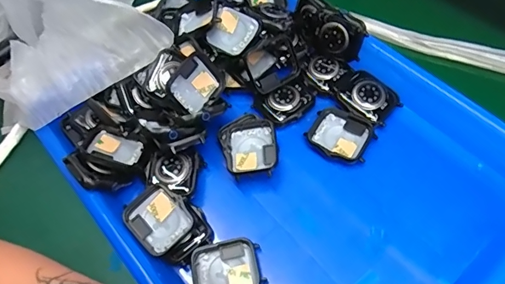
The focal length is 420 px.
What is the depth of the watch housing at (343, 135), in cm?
31.8
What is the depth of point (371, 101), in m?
0.322
